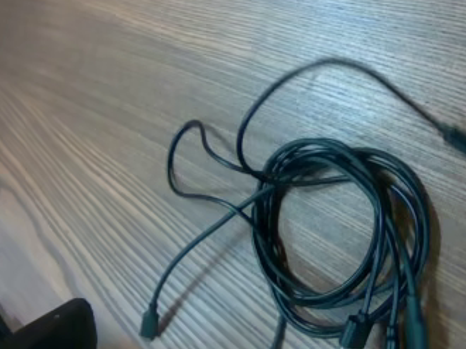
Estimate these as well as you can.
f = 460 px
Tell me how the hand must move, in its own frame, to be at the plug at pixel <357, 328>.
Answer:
Right by 0.033 metres, then down by 0.107 metres, then forward by 0.105 metres.
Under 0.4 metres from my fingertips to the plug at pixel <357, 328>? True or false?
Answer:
True.
